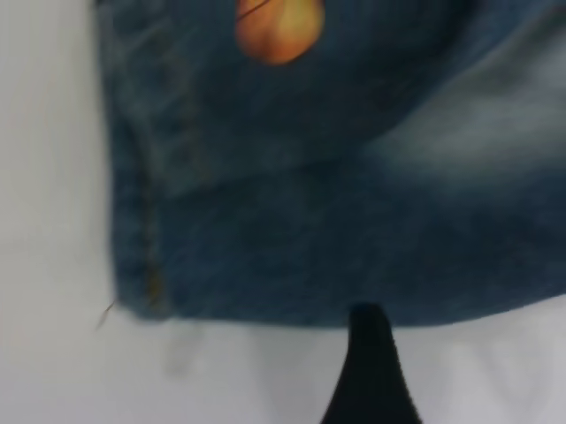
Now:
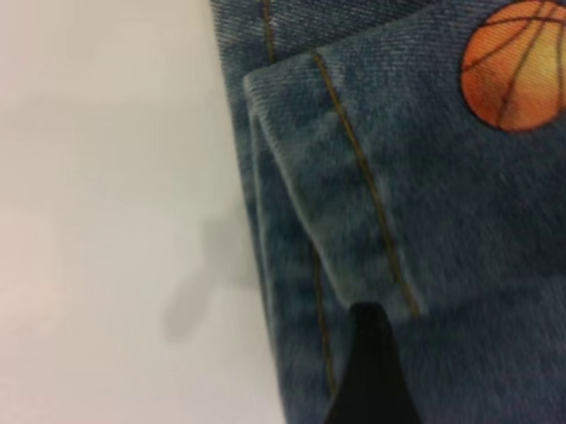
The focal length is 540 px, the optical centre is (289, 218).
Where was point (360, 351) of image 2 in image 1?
on the gripper
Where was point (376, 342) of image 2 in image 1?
on the gripper
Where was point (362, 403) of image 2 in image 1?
on the gripper
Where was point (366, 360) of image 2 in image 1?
on the gripper
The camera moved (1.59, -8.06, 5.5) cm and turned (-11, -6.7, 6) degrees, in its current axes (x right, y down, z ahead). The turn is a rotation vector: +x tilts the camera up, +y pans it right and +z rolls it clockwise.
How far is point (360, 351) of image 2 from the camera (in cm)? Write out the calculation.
Match in image 1: it moves with the camera, so can't triangulate
Depth by eye: about 10.3 cm
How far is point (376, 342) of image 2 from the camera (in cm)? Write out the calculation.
Match in image 1: it moves with the camera, so can't triangulate
Depth by eye: about 10.5 cm
